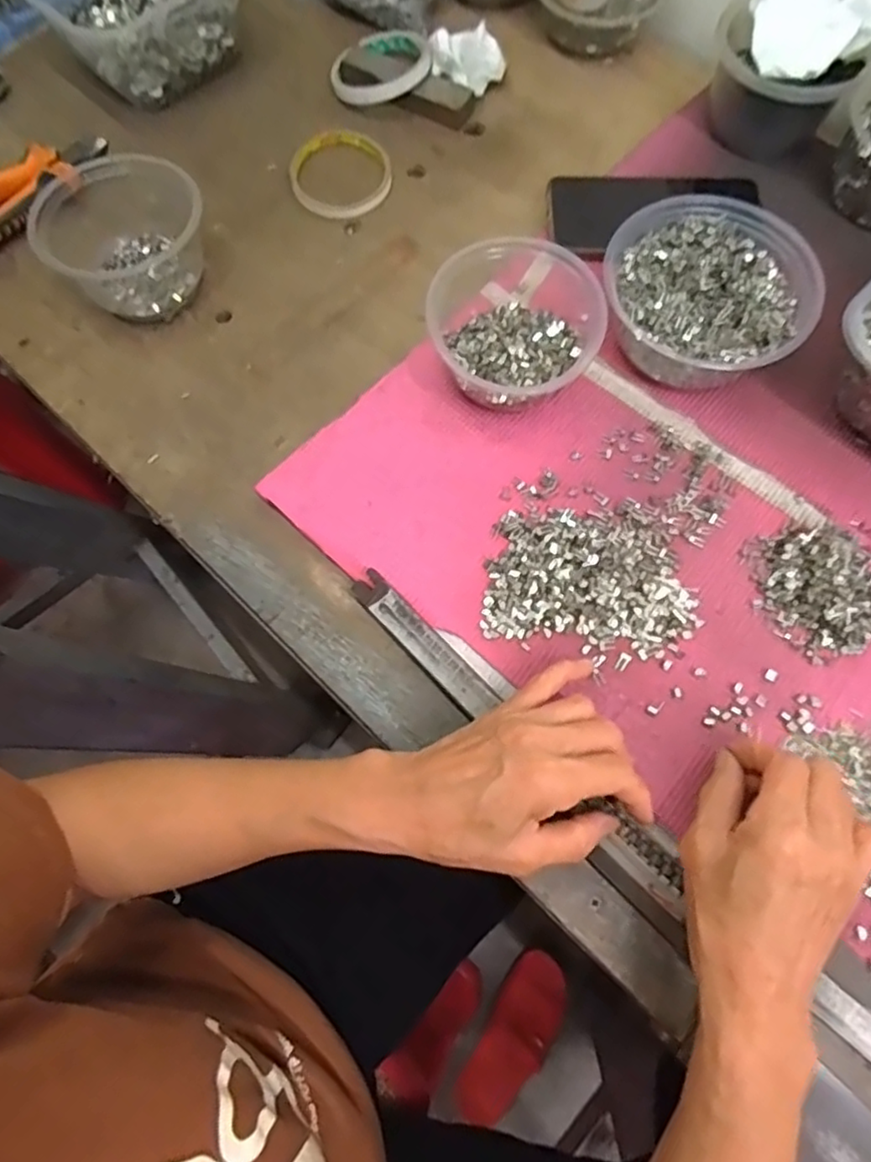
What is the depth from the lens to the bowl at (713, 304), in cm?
44.4
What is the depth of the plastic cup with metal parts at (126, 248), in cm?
47.9
